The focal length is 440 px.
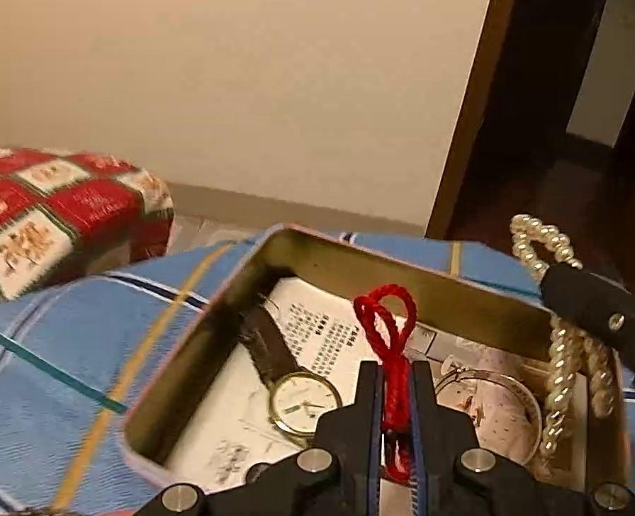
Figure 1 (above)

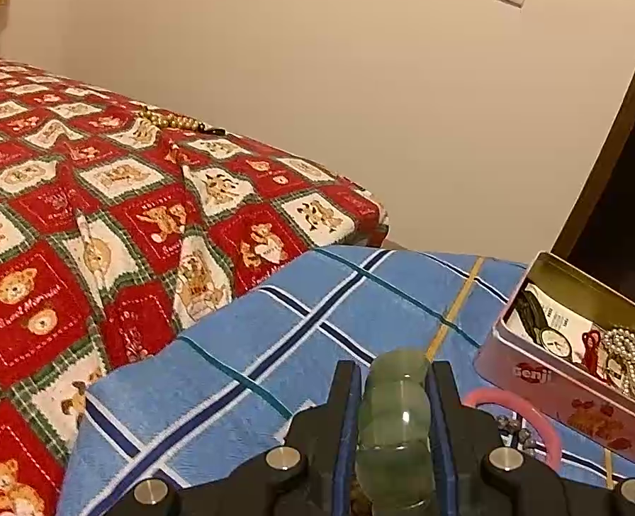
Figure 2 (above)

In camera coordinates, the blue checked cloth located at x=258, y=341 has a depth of 0.26m.
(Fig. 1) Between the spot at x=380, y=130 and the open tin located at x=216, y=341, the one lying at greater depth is the spot at x=380, y=130.
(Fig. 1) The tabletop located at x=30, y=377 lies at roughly 0.19m from the camera.
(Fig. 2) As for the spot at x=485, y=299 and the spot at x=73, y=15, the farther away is the spot at x=73, y=15.
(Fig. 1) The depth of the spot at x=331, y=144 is 1.26m.
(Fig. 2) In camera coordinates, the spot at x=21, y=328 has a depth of 0.23m.
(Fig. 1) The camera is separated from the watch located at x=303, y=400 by 0.20m.
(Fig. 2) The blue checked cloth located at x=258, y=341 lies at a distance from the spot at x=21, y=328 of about 0.16m.
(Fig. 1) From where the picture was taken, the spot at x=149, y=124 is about 1.30m away.
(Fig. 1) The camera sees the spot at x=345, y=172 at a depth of 1.31m.
